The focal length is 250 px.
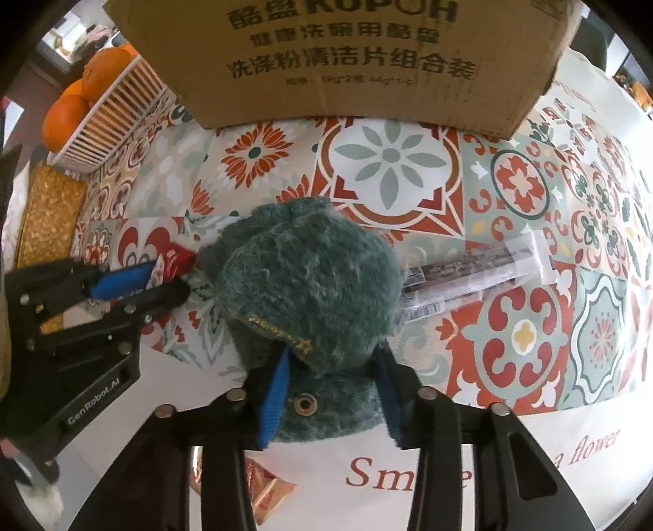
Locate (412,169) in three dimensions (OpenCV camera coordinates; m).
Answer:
(0.049, -0.067, 0.135)

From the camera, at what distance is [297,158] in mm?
147

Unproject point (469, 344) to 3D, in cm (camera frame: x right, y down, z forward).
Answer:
(7.5, 3.4, 11.9)

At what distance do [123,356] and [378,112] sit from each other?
191 millimetres

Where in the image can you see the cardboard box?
(327, 57)

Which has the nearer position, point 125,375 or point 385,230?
point 125,375

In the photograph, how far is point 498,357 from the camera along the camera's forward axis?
11.4 cm

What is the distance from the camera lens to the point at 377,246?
0.099 m

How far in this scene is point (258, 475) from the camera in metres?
0.112

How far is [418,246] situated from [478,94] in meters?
0.100

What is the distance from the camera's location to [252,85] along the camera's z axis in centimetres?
11.3

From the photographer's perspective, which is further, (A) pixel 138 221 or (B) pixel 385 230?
(A) pixel 138 221

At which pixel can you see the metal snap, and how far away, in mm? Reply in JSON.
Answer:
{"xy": [306, 405], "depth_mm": 101}

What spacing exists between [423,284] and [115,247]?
0.835ft

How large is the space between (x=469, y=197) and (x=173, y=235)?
0.657ft

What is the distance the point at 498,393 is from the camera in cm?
11.1

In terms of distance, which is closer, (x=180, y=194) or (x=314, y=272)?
(x=314, y=272)

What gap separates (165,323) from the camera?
14.9 cm

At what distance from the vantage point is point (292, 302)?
0.101 m
